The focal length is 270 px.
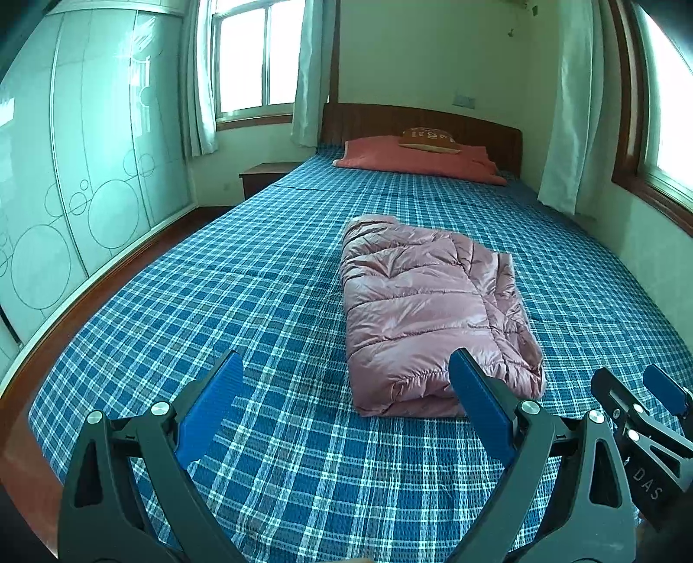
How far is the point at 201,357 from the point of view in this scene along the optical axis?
0.33 m

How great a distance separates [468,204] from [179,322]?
962mm

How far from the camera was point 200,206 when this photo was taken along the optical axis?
2.25m

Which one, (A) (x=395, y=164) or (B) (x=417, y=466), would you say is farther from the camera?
(A) (x=395, y=164)

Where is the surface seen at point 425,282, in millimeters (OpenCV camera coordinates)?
(103, 0, 343)

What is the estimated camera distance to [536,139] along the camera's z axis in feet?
4.08

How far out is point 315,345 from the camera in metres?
0.36

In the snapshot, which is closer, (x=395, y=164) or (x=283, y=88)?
(x=395, y=164)

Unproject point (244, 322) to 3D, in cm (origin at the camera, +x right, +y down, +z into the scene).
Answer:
(-15.5, 6.1, 38.8)

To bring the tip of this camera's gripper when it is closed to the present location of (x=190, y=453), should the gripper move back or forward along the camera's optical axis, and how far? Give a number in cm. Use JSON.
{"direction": "back", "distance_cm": 6.9}

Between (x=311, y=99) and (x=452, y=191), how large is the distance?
44.43 inches

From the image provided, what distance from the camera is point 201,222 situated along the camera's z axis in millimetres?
2093

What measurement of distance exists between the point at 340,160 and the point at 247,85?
4.140 ft

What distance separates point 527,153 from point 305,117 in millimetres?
1533

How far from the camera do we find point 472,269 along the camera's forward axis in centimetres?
37.1

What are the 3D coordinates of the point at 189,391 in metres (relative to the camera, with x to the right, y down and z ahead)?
(-0.056, 0.039, 0.078)

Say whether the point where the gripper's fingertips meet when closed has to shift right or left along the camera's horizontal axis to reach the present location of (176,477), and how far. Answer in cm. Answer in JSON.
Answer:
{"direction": "left", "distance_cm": 4.1}

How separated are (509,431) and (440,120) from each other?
1.90m

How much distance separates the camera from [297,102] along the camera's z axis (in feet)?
4.91

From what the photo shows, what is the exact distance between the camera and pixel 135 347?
324 mm

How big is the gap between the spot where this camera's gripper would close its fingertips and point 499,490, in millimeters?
97

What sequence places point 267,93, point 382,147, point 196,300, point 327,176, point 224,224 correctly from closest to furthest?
point 196,300 < point 224,224 < point 327,176 < point 382,147 < point 267,93

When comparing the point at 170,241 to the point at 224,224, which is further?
the point at 170,241

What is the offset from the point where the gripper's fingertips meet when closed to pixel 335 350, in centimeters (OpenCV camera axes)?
(-1.5, 5.6, 22.3)

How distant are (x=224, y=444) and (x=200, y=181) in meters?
2.47

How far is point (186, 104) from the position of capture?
157.6 centimetres

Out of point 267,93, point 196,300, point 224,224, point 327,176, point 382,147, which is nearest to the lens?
point 196,300
